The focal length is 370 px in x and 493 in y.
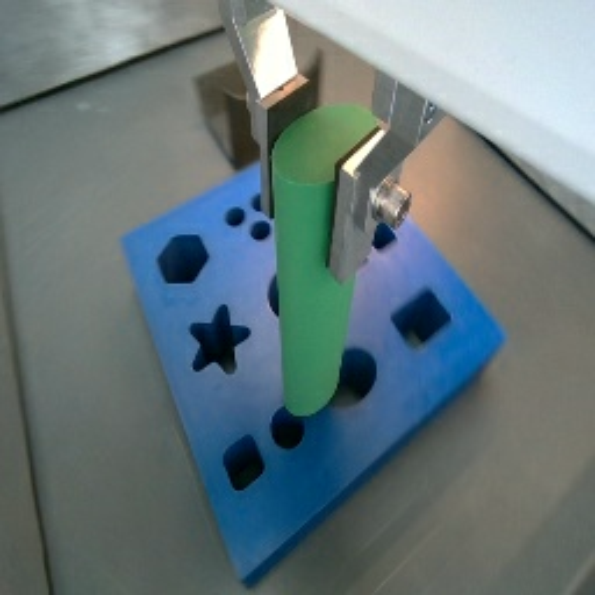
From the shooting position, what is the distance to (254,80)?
4.99 inches

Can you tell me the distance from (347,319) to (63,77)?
1.694 ft

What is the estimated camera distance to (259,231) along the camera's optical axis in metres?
0.331

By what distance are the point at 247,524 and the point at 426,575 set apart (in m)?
0.132

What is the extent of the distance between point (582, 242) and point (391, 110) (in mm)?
402

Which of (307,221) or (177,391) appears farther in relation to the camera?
(177,391)

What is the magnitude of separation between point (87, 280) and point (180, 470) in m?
0.181

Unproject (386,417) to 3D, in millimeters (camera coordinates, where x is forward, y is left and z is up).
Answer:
(248, -66, -60)

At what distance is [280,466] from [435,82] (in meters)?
0.201

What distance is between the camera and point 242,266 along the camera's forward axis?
11.96 inches

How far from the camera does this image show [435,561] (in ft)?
0.836

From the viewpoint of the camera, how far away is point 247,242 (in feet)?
1.033

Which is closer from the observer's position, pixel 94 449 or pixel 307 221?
pixel 307 221

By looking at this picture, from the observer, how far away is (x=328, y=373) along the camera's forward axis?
0.203 metres

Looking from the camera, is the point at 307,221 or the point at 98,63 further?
the point at 98,63

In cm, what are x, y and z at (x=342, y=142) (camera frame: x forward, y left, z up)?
(13.0, -1.9, 4.2)

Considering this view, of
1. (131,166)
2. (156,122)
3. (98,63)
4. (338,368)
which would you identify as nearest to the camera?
(338,368)

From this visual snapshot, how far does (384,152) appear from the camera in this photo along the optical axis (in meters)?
0.109

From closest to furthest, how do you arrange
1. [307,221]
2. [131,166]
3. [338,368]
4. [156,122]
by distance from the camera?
1. [307,221]
2. [338,368]
3. [131,166]
4. [156,122]

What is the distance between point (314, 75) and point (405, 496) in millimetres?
343

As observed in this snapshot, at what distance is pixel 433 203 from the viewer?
1.341 ft

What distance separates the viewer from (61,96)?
0.493 metres

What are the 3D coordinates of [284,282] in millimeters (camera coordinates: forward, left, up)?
(156, 2, 6)
